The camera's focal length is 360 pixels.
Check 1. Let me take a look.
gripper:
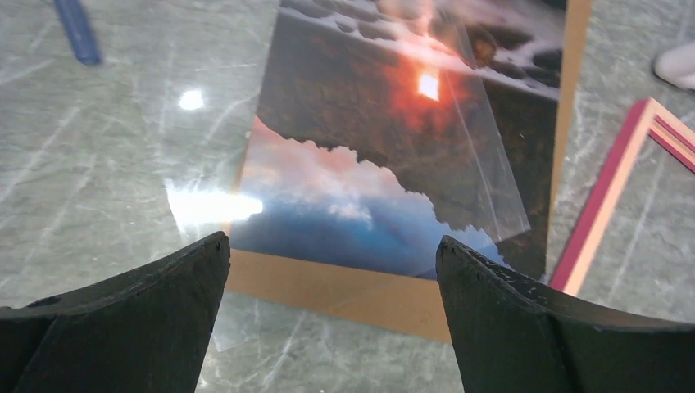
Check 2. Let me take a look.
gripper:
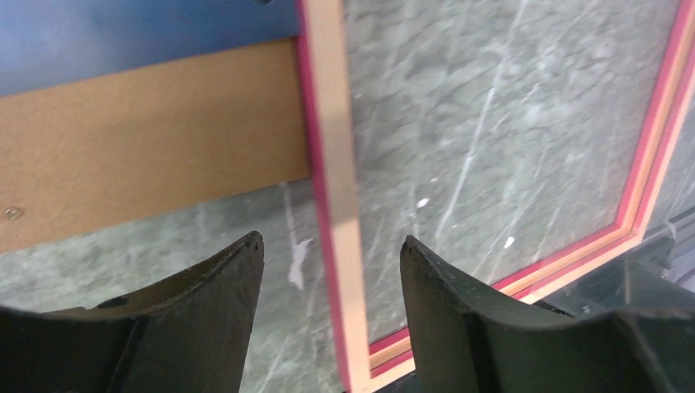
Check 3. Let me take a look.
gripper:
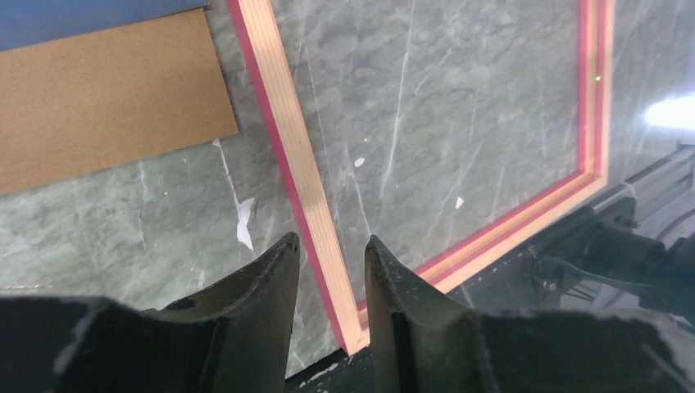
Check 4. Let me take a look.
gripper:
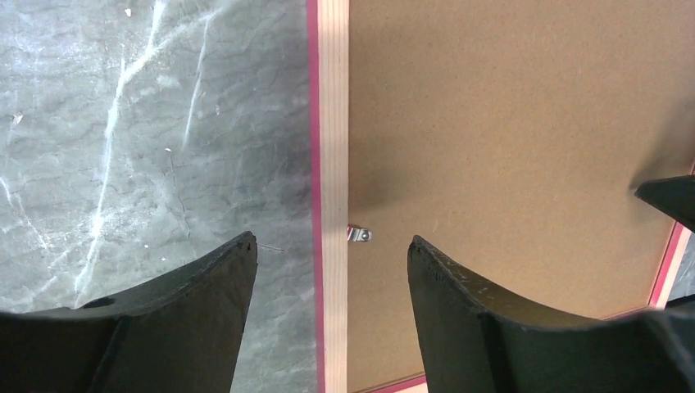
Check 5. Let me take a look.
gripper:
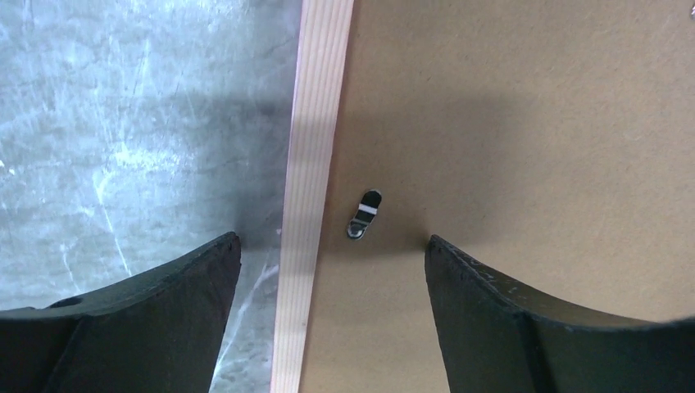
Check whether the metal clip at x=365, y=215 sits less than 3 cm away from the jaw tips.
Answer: yes
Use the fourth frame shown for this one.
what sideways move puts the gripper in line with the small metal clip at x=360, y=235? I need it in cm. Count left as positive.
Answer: -1.4
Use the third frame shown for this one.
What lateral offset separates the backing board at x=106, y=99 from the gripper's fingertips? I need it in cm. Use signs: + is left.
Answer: +10.4
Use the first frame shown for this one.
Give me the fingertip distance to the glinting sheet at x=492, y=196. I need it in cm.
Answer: 24.3
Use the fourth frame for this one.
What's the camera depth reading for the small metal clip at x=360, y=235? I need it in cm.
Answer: 21.3
